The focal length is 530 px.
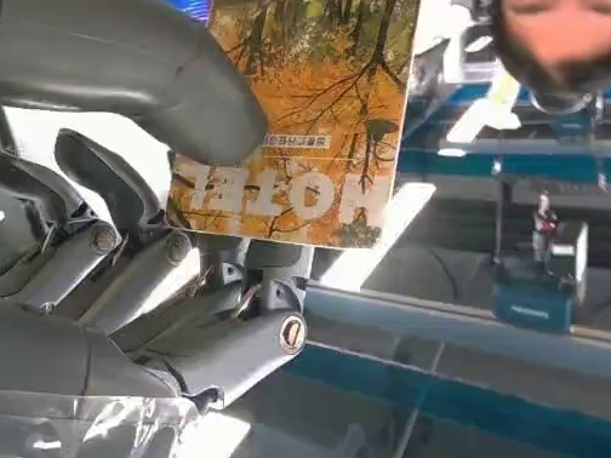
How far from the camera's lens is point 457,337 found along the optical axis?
227.0cm

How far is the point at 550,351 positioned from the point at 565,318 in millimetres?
271

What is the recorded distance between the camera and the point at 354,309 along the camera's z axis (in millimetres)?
2495

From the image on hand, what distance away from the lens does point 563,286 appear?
188.0 cm

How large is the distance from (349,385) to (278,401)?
1.126 feet

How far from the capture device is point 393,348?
2.430 metres

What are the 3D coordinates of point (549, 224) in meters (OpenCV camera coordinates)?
(0.838, -0.016, 1.897)

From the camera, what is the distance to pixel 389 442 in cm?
211.2

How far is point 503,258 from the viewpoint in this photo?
2015 mm

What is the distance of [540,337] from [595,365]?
0.652 ft

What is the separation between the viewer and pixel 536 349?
2.116 m

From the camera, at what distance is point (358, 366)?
7.232ft

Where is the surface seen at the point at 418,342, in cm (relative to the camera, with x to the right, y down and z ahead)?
(49.3, 50.0, 239.2)

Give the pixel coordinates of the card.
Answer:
[309,78]
